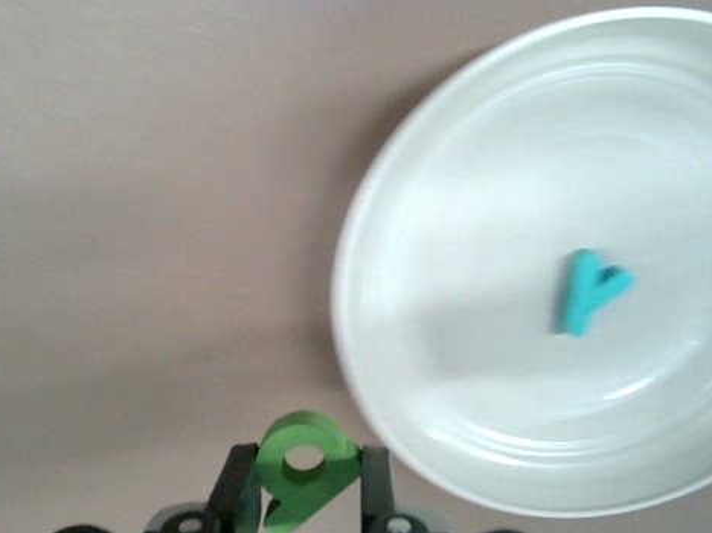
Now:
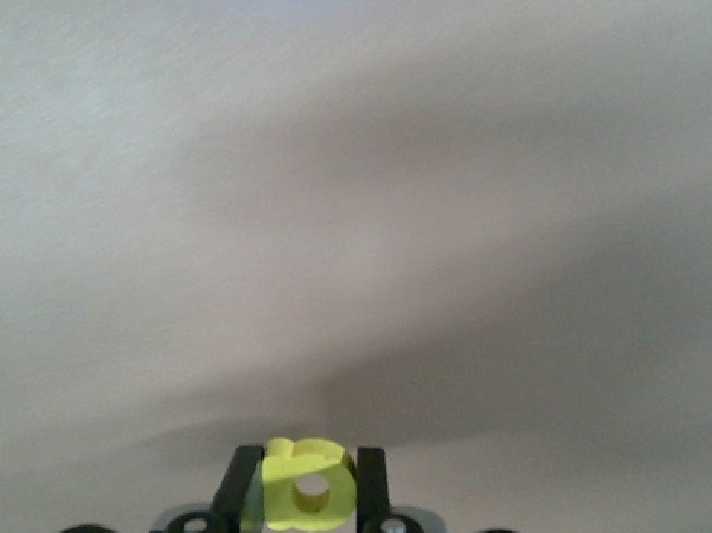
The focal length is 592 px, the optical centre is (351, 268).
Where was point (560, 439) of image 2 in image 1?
[5, 324]
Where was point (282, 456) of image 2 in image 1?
moved
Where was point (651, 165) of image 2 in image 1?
[45, 101]
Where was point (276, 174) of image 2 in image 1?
out of view
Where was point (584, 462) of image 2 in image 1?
[29, 346]
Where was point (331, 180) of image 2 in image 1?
out of view
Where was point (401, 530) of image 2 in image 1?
on the gripper
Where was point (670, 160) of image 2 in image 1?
[60, 99]
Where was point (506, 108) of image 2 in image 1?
out of view
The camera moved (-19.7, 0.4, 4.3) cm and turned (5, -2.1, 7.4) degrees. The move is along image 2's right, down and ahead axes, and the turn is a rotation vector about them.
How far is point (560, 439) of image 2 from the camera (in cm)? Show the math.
In image 1: (5, 324)
Lens distortion: small
Without the rotation = (5, 324) rotated by (-5, 2.1, -7.4) degrees = (42, 418)
Shift in x = 42 − 560 = -518 px
Pixels from centre = 42 − 351 = -309 px
Depth = (focal length × move right − pixels from centre × move ahead) / shift = (592 × (-19.7) − (-309) × 4.3) / (-518) = (-11662.4 − (-1328.7)) / (-518) = -10333.7 / (-518) = 19.9 cm
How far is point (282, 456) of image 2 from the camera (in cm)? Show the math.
In image 1: it moved, so can't triangulate
Depth ≈ 14.6 cm
